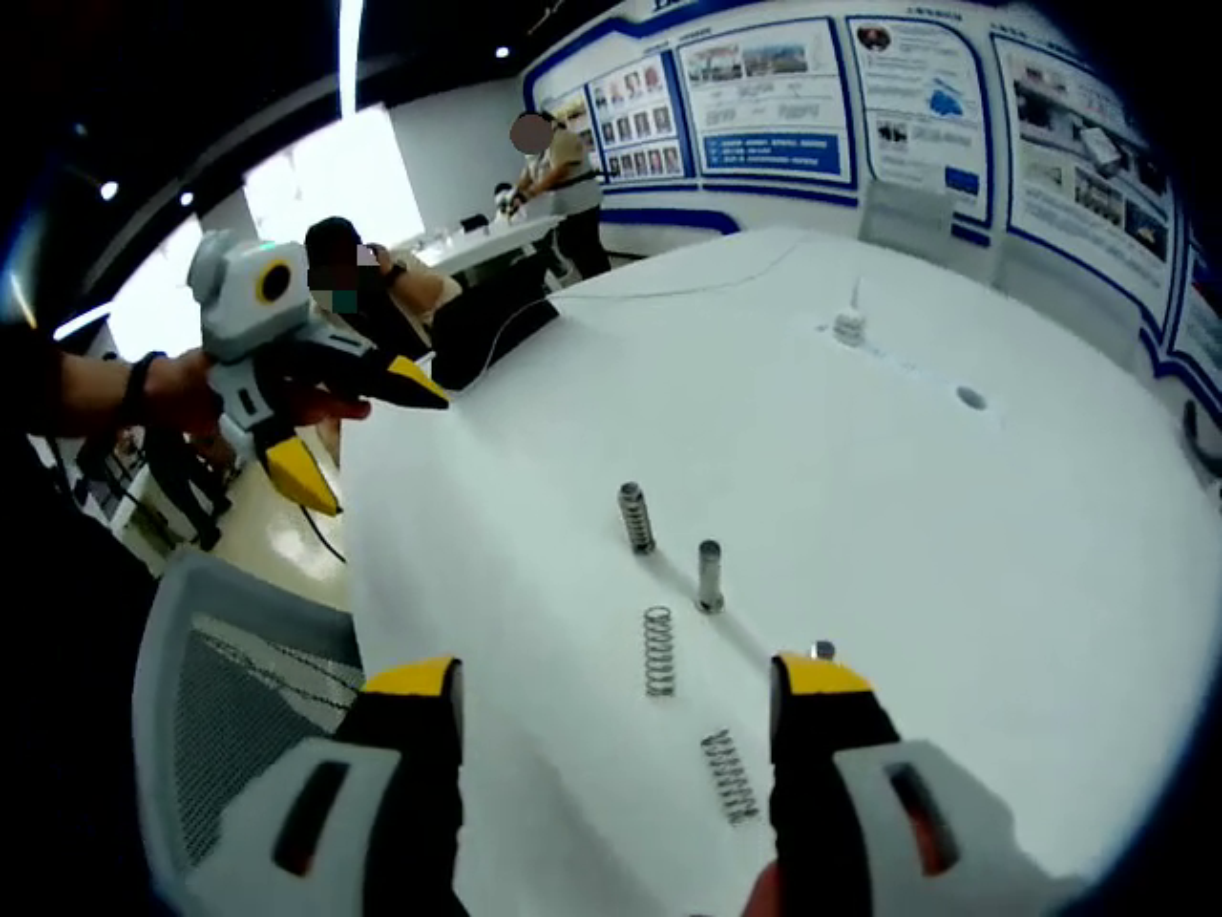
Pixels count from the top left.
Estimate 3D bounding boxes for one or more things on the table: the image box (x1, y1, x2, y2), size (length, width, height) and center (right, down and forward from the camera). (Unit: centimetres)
metal bolt: [697, 541, 724, 613]; [1.4, 1.1, 5.8]; [5.4, 6.6, 20.5] cm

